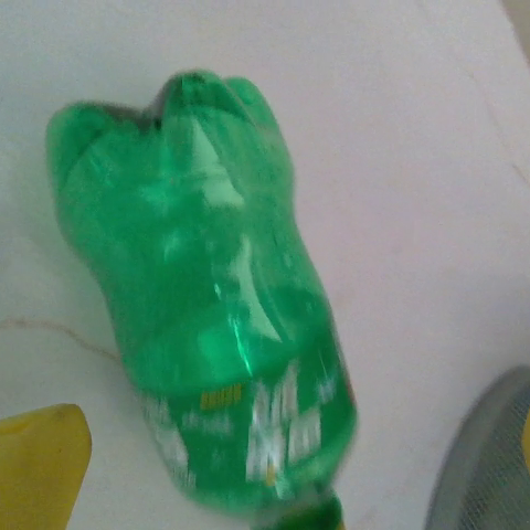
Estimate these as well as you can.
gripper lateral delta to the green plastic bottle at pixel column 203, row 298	2.3 centimeters left
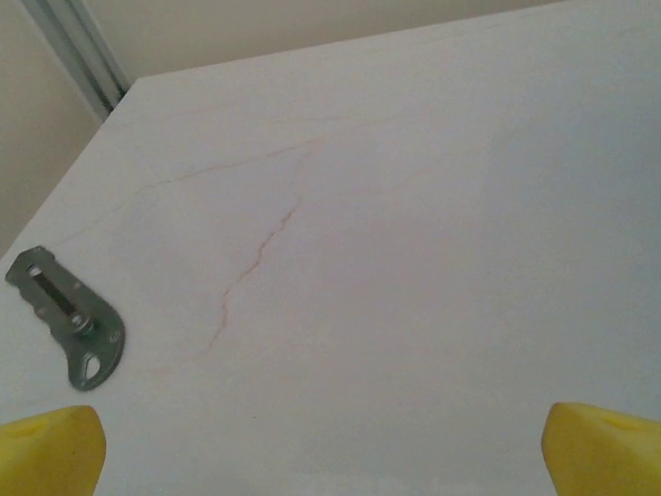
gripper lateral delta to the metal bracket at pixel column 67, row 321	13.6 centimeters left
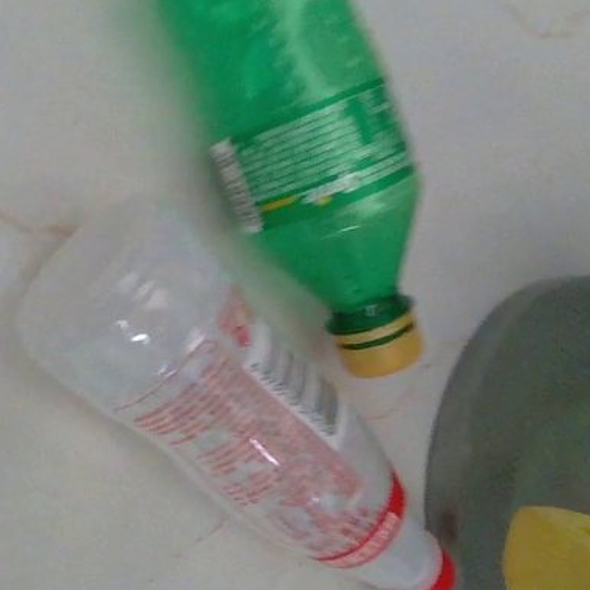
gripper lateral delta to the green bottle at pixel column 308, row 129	2.7 centimeters right
